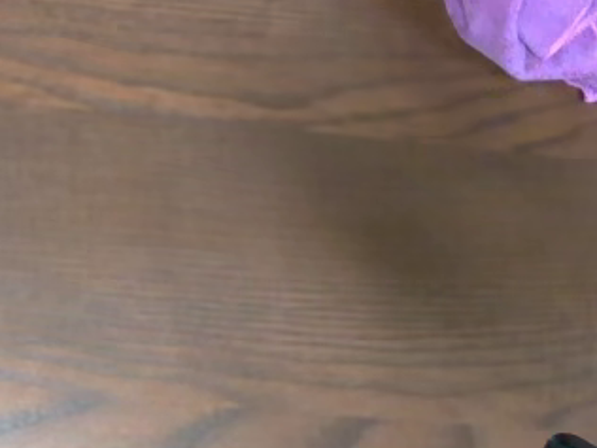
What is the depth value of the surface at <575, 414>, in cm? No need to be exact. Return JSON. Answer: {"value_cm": 38}
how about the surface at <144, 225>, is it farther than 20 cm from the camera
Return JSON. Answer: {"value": true}
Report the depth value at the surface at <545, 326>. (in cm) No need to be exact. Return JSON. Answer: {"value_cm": 40}
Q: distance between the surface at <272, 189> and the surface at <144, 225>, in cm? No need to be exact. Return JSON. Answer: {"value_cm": 8}
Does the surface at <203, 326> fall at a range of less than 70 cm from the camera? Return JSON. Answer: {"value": true}
